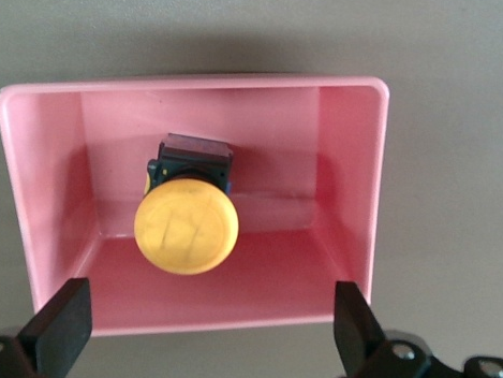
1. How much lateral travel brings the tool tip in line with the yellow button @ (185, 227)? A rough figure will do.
left: 1 centimeter
